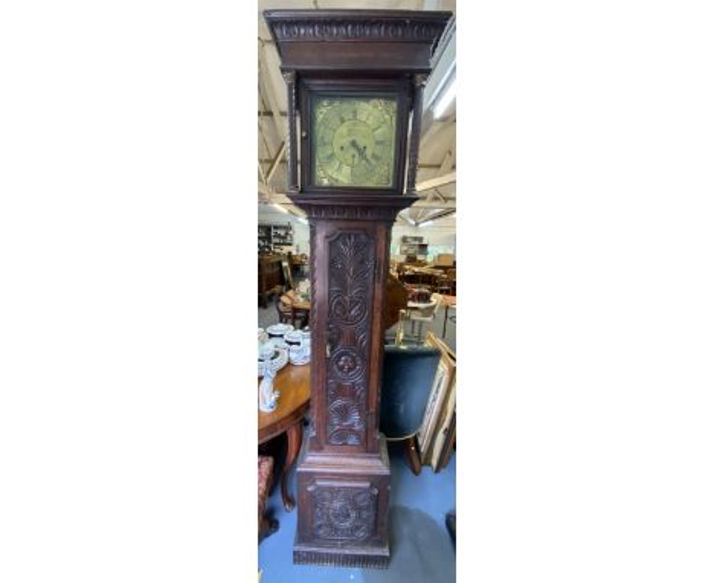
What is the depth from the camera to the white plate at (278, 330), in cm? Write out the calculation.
Opposite edges: (266, 329), (294, 329)
Physical span parallel to the image plane ≈ 17.4 cm
Span in pixels = 294 − 266 = 28 px
Focal length ≈ 290 px
Depth = focal length × physical span ÷ span in pixels = 290 × 17.4 ÷ 28 = 180.2 cm
